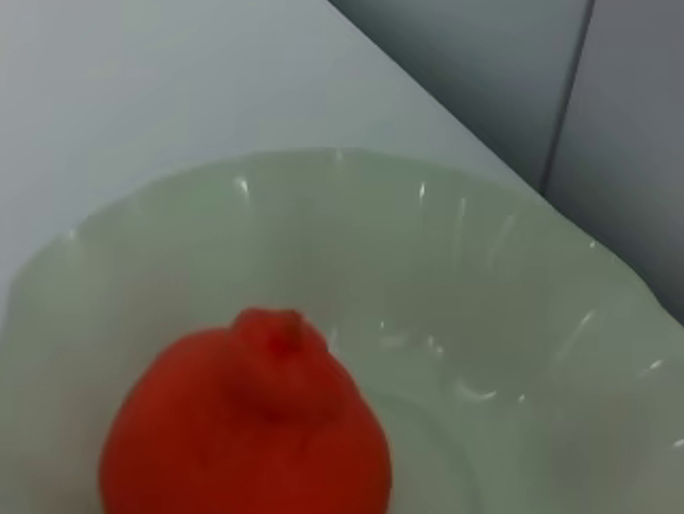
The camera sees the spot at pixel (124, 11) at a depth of 59.2 cm.
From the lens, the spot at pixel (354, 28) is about 59.8 cm away.
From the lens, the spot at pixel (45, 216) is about 49.5 cm away.
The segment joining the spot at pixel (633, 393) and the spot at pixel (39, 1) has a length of 32.9 cm.
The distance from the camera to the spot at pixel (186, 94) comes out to 55.3 cm.
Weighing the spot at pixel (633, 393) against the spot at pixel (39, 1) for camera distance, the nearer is the spot at pixel (633, 393).
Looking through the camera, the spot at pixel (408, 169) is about 44.7 cm away.
